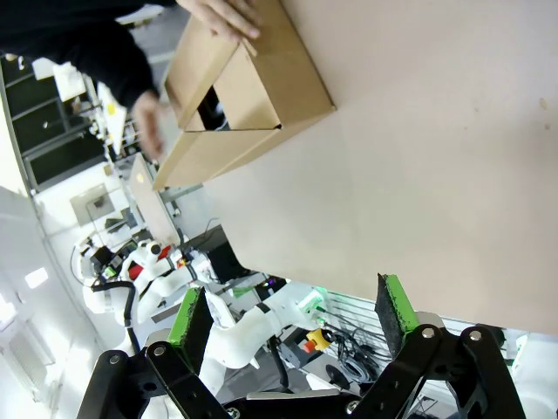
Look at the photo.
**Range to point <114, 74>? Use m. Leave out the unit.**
0.537

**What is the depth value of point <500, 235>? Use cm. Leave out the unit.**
31.1

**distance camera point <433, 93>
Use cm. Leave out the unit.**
30.9

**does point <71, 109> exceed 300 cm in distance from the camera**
Yep

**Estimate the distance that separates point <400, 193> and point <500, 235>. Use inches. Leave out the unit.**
5.9

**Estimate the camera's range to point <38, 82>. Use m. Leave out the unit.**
4.379

